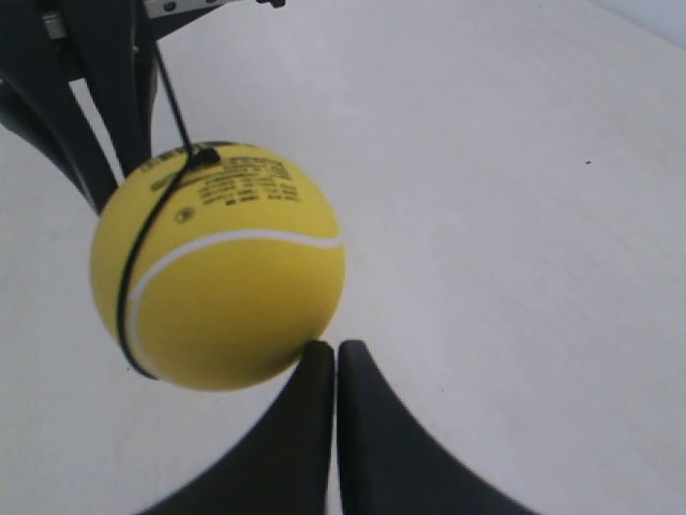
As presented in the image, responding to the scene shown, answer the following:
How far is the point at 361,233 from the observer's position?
26.1cm

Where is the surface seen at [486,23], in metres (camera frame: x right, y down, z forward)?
(0.114, -0.167, 0.419)

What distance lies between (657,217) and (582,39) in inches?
7.49

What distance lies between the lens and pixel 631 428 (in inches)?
7.31

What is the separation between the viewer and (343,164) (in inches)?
11.85

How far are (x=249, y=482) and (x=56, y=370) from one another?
18.5cm

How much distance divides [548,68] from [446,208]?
0.162 meters

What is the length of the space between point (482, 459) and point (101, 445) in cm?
13.5

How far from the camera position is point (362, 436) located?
0.256 feet

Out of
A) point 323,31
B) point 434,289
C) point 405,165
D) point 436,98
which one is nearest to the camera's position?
point 434,289

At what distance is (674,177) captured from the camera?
27.7cm

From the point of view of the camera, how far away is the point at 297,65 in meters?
0.388

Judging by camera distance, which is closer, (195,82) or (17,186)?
(17,186)

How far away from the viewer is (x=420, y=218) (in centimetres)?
26.6

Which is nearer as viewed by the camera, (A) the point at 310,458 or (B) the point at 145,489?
(A) the point at 310,458

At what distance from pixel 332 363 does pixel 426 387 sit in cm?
10.9

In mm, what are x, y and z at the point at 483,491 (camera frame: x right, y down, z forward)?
(17, 31, 64)

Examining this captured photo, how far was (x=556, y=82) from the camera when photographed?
35.0 cm

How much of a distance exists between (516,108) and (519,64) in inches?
2.25

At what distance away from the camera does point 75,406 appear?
0.204 meters

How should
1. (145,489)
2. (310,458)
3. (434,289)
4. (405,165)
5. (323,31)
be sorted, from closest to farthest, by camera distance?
(310,458), (145,489), (434,289), (405,165), (323,31)

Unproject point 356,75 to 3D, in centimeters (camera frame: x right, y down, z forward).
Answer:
(1.0, -11.3, 37.3)
